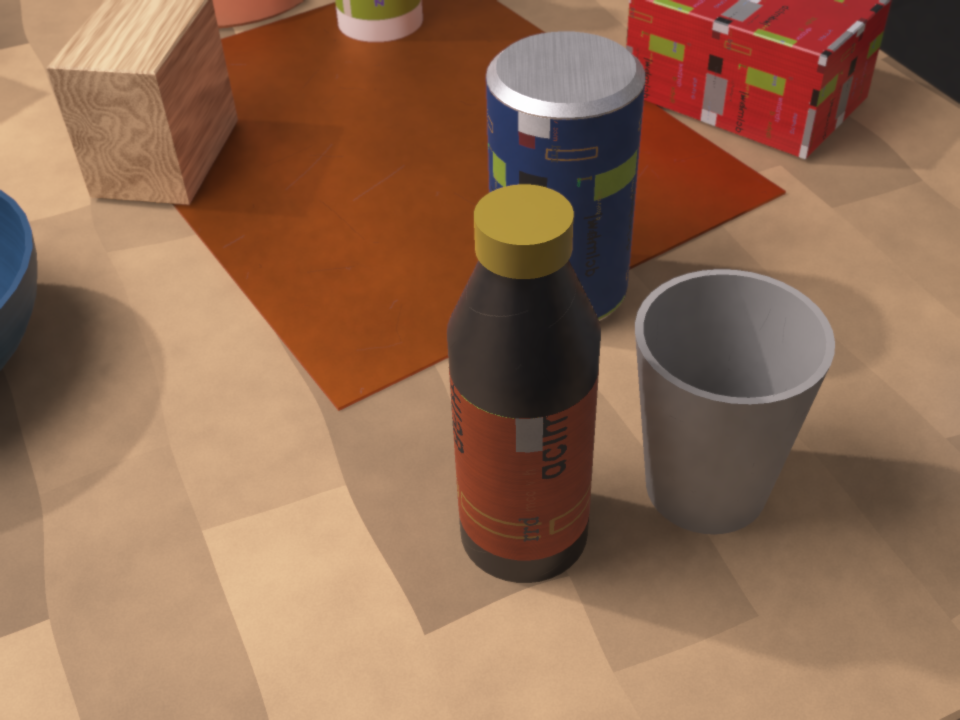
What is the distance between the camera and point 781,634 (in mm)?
405

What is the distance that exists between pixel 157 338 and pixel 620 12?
0.400 meters

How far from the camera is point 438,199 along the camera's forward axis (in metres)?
0.598

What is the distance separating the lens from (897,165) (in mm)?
611

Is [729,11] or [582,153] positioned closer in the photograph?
[582,153]

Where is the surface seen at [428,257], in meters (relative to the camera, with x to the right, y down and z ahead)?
(-0.026, -0.052, 0.563)

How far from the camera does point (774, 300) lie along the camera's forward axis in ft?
1.363

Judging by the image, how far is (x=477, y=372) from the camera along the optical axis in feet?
1.151

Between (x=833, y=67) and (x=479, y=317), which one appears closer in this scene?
(x=479, y=317)

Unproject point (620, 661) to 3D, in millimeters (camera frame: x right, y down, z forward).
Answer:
(51, 109, 399)

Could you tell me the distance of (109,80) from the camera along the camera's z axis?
55.0 centimetres

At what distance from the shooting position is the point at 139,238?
0.584m

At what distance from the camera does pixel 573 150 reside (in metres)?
0.447

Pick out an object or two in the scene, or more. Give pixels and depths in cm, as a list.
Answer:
- block (145, 98): 55.5 cm
- bottle (524, 389): 34.9 cm

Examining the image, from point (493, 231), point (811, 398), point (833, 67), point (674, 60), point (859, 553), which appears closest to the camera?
point (493, 231)

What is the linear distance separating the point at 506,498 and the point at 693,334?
105 mm

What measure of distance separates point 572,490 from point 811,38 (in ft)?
1.051

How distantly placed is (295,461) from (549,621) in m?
0.132
